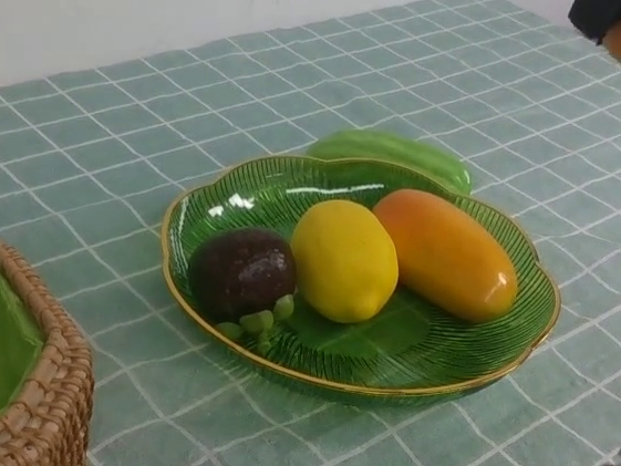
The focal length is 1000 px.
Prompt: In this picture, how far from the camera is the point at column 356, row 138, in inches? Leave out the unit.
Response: 28.9

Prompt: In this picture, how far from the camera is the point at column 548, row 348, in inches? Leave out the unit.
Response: 24.5

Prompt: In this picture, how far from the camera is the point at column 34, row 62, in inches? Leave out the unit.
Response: 31.8

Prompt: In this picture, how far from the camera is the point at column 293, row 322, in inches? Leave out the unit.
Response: 23.4

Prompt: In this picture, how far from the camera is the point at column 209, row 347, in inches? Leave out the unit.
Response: 22.4

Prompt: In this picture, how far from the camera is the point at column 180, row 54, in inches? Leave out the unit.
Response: 35.7

